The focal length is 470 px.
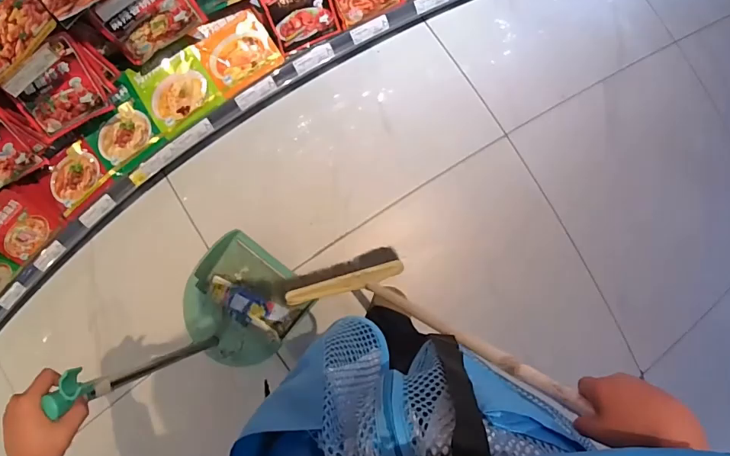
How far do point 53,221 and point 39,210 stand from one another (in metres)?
0.05

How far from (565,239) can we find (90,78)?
1170 mm

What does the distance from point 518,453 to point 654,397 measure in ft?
0.44

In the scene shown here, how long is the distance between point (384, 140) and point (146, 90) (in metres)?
0.59

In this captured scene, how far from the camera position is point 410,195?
3.904ft

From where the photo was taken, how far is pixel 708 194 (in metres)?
1.20

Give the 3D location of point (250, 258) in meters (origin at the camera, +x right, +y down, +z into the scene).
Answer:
(-0.282, 0.070, 1.133)

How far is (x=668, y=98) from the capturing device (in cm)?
123.2

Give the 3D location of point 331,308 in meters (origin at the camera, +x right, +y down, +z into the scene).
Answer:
(-0.079, 0.186, 1.086)

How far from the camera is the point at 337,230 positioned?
1.18 metres

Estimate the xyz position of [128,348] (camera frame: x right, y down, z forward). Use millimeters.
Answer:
(-622, 288, 1077)

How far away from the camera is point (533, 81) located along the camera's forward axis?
1224 millimetres

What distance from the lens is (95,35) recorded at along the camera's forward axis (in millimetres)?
742

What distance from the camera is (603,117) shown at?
120.8 centimetres

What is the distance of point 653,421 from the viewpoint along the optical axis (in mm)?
299

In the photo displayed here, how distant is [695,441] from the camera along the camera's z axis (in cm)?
27.1
